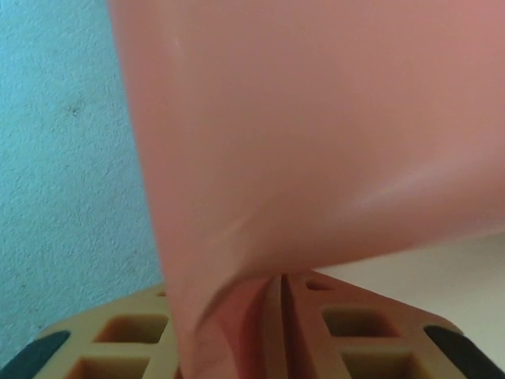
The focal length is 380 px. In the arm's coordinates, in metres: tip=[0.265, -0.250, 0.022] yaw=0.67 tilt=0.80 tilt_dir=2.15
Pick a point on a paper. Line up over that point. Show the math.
Paper: pixel (322, 91)
Going straight down, the gripper lands at: (243, 285)
Offset right in the image: about 0.025 m
Offset up in the image: about 0.057 m
Image right, in the arm's axes = (cos(yaw), sin(yaw)) = (cos(0.67), sin(0.67)) = (0.784, 0.621)
Image up, in the arm's axes = (-sin(yaw), cos(yaw)) = (-0.621, 0.784)
Move = offset right * image right + offset up * image up = 0.025 * (0.784, 0.621) + 0.057 * (-0.621, 0.784) = (-0.016, 0.060) m
New position = tip + move = (0.265, -0.250) + (-0.016, 0.060) = (0.249, -0.190) m
Length of the move = sqrt((-0.016)^2 + 0.060^2) = 0.062 m
Lined up before moving (within 0.02 m)? 0.062 >= 0.02, so no
